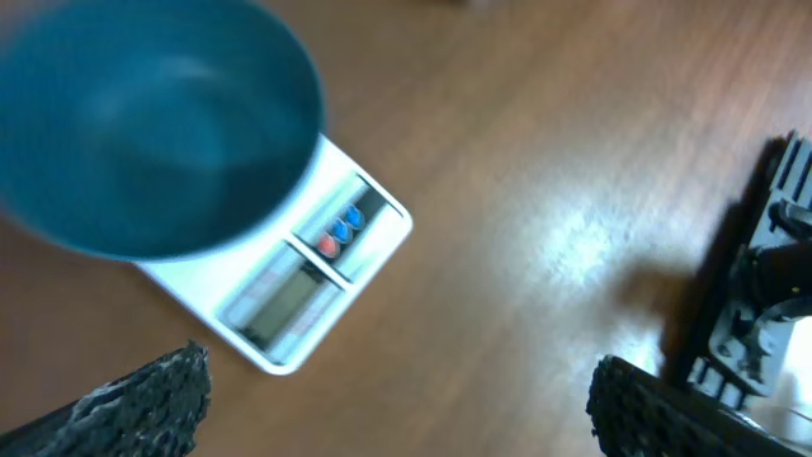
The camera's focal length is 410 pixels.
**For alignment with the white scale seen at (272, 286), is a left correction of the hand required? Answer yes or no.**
yes

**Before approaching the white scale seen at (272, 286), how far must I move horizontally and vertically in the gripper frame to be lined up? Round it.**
left: 9 cm; down: 9 cm

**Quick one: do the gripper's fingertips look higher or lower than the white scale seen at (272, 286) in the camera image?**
lower

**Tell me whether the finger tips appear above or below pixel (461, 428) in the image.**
above

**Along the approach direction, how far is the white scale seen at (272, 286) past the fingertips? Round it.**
17 cm

